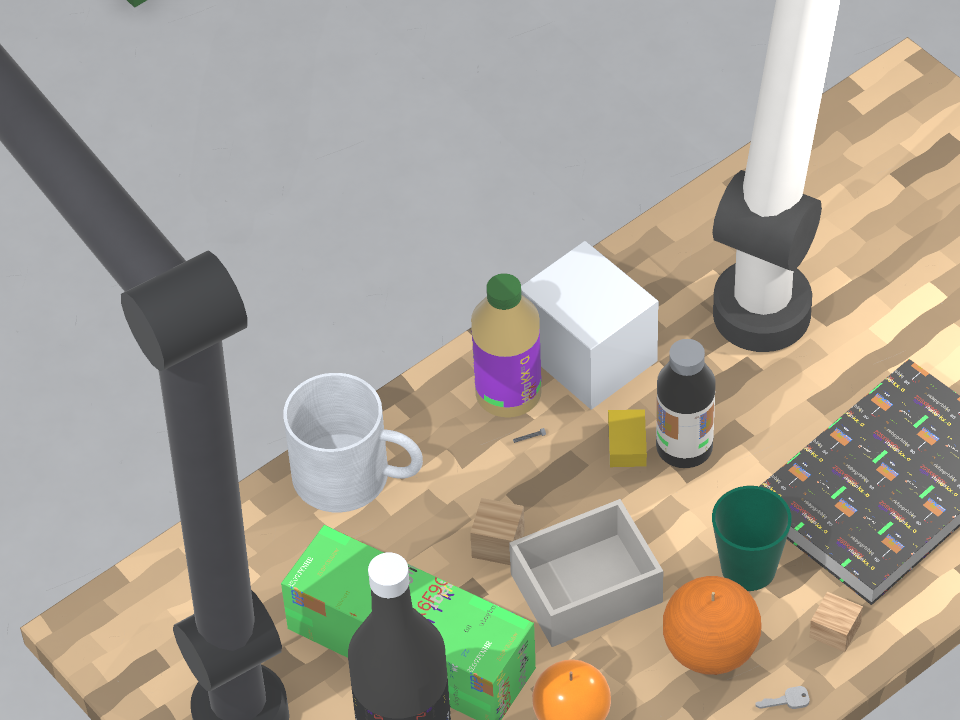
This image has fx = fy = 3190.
Query: depth from camera for the spot at pixel 715,296
Round it. Spell it out.
Result: two hundred eighty-nine centimetres
Query: please estimate depth for the block @ 836,621
Round it. Spell it out.
Result: two hundred sixty-seven centimetres
Query: Estimate the distance between the camera and the bottle @ 506,349. Round it. Spell it out.
Result: two hundred seventy-seven centimetres
Query: Quick one: depth of the key @ 788,699? Round it. Spell it out.
Result: two hundred sixty-five centimetres
Query: distance from the block @ 836,621 to the key @ 788,699? Round it. Spell it out.
Result: eight centimetres
